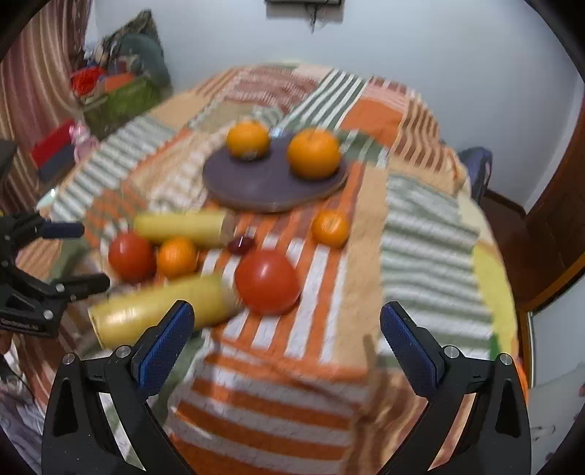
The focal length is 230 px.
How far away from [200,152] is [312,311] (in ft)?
0.896

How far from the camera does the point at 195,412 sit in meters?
0.101

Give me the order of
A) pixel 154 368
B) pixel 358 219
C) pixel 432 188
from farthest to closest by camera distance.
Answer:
pixel 432 188, pixel 358 219, pixel 154 368

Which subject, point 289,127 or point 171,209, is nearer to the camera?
point 171,209

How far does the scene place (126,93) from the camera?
3.022 feet

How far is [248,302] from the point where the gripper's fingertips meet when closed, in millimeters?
35

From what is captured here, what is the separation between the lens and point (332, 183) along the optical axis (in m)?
0.259

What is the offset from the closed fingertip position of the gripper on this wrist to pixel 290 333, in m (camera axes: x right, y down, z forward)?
(0.002, 0.027, 0.021)

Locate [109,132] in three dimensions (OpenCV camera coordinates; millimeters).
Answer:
(-1170, -727, 1026)

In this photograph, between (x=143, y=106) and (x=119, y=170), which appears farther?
(x=143, y=106)

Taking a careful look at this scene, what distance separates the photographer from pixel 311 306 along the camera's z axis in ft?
0.539

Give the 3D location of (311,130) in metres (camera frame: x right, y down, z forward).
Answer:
(0.033, -0.142, 0.262)

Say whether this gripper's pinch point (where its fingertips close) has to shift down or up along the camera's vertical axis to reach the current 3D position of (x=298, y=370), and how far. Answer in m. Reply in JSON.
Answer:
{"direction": "down", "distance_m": 0.046}

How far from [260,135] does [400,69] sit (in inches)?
46.43

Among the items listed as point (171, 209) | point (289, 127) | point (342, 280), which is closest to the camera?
point (342, 280)

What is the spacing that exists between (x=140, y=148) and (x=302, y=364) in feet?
1.422

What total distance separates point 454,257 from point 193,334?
27.2 centimetres

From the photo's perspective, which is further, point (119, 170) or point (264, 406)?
point (119, 170)

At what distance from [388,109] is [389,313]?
0.499m

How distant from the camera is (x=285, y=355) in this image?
0.137 metres

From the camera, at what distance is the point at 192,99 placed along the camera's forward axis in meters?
0.422

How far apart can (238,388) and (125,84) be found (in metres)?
1.650

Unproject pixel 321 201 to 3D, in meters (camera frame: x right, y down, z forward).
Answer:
(0.039, -0.044, 0.241)

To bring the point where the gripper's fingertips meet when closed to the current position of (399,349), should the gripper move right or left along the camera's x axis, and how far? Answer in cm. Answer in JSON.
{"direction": "right", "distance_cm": 4.9}

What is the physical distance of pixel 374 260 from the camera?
206 mm

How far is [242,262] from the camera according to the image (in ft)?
0.519

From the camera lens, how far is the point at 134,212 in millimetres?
249
